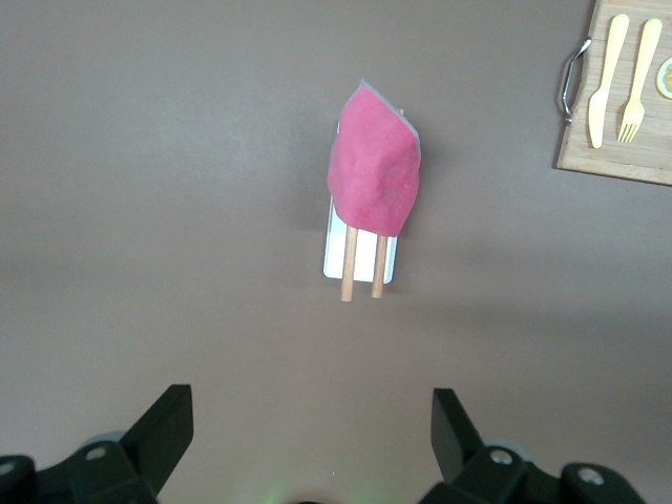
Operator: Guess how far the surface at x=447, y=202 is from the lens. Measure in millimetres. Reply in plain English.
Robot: The distance between the lens and the surface at x=447, y=202 is 608 mm.
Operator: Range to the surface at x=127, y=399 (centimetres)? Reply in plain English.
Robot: The surface at x=127, y=399 is at a depth of 68.3 cm.
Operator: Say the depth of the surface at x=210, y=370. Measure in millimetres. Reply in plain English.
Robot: Looking through the camera, the surface at x=210, y=370 is about 667 mm away.
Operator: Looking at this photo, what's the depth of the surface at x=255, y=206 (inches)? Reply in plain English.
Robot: The surface at x=255, y=206 has a depth from the camera of 24.6 in.
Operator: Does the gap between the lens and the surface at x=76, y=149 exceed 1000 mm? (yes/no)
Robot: No
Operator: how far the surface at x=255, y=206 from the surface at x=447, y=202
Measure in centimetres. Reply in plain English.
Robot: Straight-line distance, the surface at x=255, y=206 to the surface at x=447, y=202: 29.1 cm.
